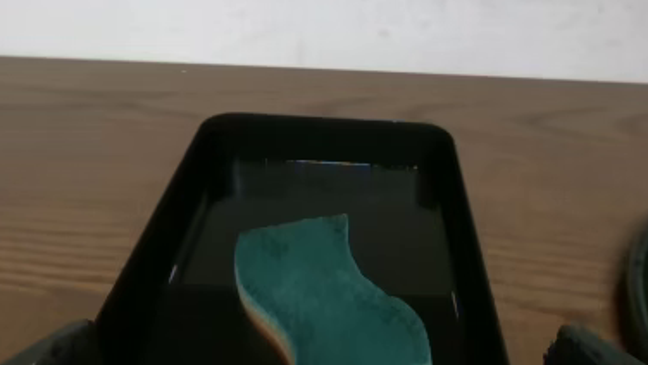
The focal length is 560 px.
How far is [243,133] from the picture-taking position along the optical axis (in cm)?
42.4

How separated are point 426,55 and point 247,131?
24.9 cm

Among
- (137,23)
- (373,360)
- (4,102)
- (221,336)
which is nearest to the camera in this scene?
(373,360)

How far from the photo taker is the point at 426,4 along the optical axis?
549mm

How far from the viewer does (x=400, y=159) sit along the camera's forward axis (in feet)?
1.422

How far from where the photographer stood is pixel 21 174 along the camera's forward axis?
42.9 cm

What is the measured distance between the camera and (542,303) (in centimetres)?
33.0

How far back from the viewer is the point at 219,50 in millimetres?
588

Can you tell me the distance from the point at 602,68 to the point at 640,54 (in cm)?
3.9

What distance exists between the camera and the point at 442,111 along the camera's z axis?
1.733ft

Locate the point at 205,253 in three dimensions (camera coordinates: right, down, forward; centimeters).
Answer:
(-7.4, 4.5, 35.6)

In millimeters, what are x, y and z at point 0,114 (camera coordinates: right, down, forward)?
(-295, -62, 506)

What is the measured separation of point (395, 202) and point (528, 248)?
0.095 m

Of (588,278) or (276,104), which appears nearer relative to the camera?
(588,278)

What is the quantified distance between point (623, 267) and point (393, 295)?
0.499 ft

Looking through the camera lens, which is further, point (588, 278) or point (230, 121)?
point (230, 121)

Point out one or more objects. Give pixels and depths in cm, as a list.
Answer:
- sponge (331, 326): 27.5 cm

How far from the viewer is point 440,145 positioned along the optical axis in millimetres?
406
